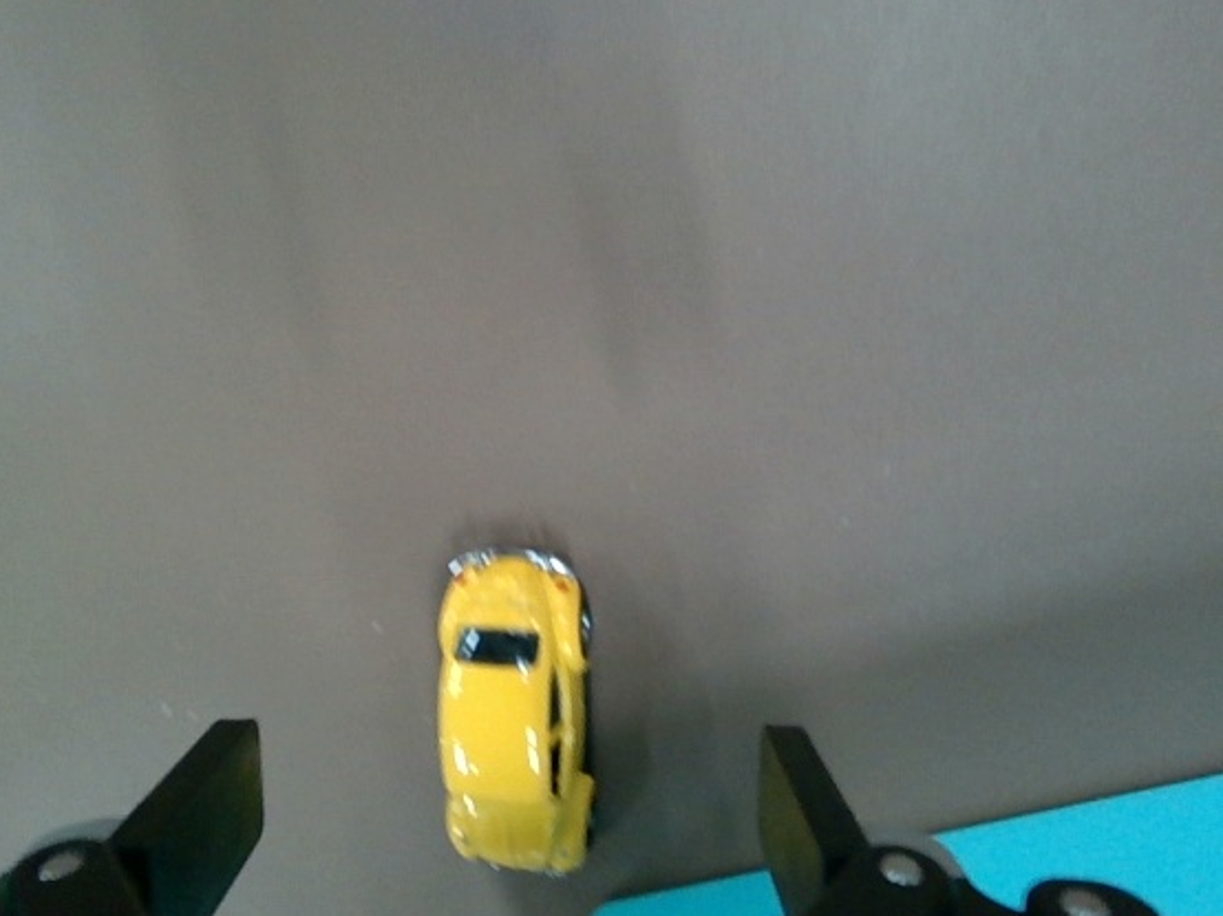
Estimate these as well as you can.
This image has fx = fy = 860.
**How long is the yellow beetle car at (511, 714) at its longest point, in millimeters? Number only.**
102

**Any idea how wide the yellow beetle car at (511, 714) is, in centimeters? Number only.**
4.6

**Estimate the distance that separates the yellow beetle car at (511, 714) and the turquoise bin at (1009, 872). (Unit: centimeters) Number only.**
15.0

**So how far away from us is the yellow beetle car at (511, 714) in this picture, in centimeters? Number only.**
25.5

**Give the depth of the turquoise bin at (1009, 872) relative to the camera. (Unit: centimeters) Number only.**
24.1

